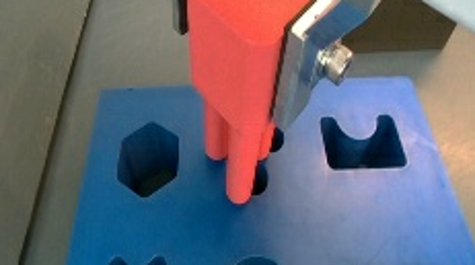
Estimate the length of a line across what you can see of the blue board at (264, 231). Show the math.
Actual size ≈ 22.8 cm
Endpoints: (75, 231), (467, 231)
Size in the image = 467 − 75 = 392 px
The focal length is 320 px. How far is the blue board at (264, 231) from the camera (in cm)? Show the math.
Distance = focal length × actual size / size in the image = 320 × 22.8 / 392 = 18.6 cm
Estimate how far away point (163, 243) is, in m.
0.186
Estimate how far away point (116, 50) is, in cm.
33.1
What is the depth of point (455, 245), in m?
0.179
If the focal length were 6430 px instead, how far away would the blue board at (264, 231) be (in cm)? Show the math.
Distance = focal length × actual size / size in the image = 6430 × 22.8 / 392 = 374.0 cm
